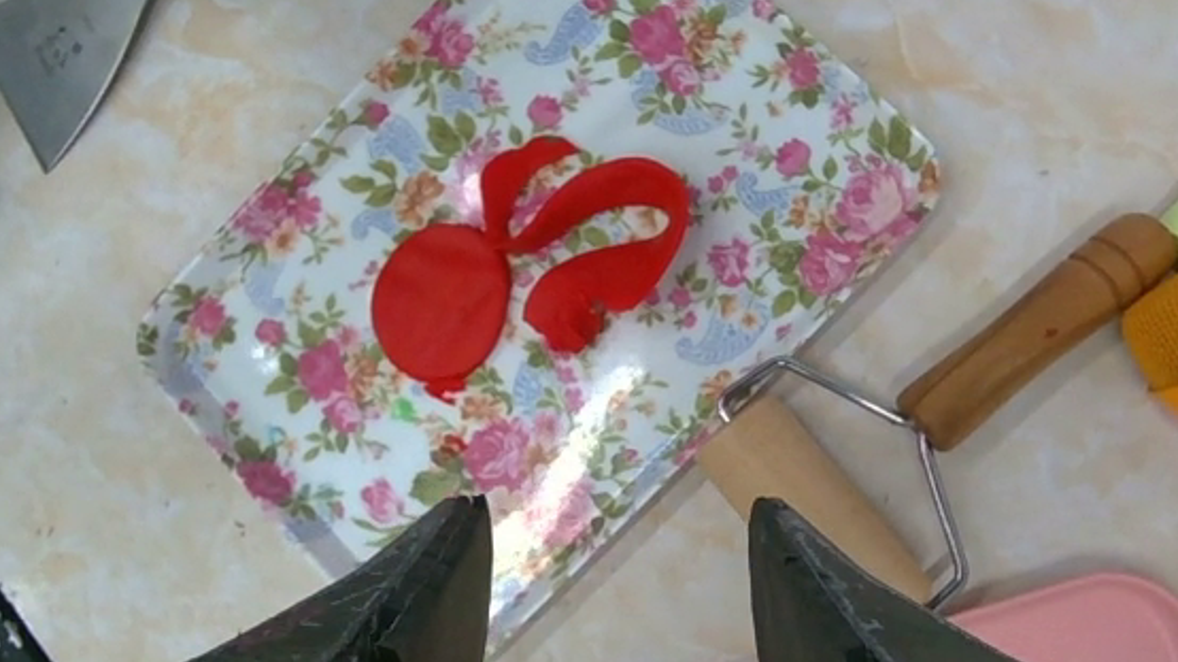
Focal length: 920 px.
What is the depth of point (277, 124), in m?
0.415
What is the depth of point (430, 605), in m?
0.102
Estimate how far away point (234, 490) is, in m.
0.403
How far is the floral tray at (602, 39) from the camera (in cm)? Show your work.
Physical span ≈ 29.5 cm
Edges: (284, 518), (778, 10)
Span in the image = √((778 − 284)² + (518 − 10)²) = 709 px
Depth = focal length × physical span / span in the image = 920 × 29.5 / 709 = 38.3 cm
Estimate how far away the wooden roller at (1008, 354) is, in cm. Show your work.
Physical span ≈ 11.5 cm
Edges: (920, 427), (1164, 227)
Span in the image = √((1164 − 920)² + (427 − 227)²) = 315 px
Depth = focal length × physical span / span in the image = 920 × 11.5 / 315 = 33.6 cm
